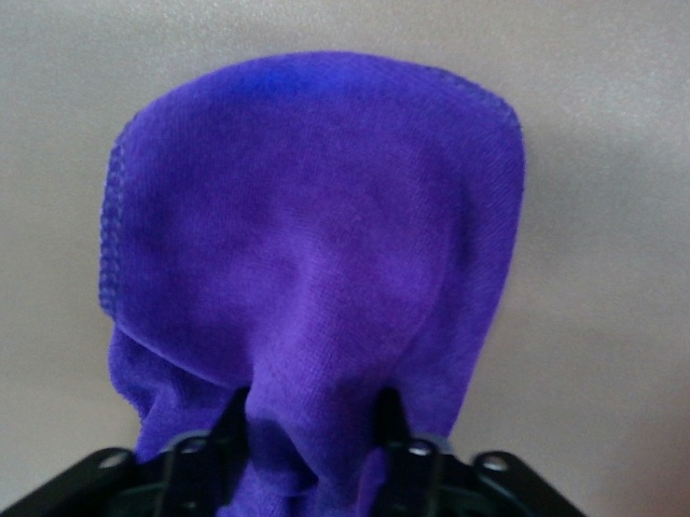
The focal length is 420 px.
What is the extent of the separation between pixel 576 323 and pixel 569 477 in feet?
0.246

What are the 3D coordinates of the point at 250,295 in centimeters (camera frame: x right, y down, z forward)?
(-3.2, 1.2, 13.6)

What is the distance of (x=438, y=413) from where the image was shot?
0.499 ft

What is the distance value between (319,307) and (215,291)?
0.122ft

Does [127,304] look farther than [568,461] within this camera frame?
No

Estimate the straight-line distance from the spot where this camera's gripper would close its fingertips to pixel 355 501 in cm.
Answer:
3.8

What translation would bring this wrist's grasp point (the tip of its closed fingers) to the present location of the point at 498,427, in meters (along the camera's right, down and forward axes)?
(0.071, 0.007, 0.002)

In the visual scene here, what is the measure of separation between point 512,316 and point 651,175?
0.061 metres

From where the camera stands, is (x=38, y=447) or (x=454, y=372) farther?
(x=38, y=447)

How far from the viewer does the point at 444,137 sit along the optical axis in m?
0.116

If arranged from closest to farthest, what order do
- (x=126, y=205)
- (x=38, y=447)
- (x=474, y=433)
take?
(x=126, y=205) < (x=474, y=433) < (x=38, y=447)

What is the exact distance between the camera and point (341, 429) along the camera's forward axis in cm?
12.3

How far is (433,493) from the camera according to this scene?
9.3cm

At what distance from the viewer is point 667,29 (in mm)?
111

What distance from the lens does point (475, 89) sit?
11.6 cm

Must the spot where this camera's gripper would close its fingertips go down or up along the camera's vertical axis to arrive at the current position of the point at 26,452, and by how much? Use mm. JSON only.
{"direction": "down", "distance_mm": 30}

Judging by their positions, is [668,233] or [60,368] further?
[60,368]

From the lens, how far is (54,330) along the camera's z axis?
0.538 feet

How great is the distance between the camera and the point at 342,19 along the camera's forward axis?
0.381 feet

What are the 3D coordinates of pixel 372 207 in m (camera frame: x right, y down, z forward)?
(0.007, -0.016, 0.125)

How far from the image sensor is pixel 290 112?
0.379ft

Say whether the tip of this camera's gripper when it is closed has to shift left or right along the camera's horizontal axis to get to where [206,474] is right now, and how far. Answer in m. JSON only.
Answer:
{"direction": "left", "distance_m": 0.025}

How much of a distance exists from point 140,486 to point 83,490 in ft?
0.044

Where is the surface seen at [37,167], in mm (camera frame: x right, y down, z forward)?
(-105, -31, 139)

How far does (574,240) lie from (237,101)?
11.2cm

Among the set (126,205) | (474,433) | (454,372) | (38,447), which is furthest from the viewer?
(38,447)

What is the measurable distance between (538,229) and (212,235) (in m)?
0.104
